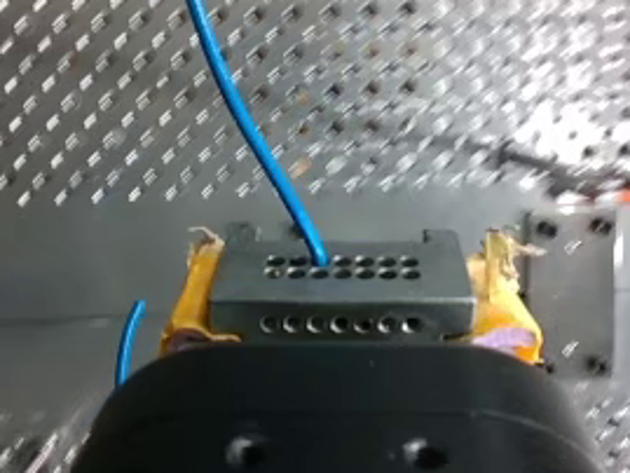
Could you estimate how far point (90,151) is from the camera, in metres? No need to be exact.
0.39 metres

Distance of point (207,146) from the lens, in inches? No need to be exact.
15 inches

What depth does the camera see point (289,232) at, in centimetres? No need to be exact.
40 centimetres

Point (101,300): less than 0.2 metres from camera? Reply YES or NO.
NO

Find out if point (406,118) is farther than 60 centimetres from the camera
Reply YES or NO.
NO

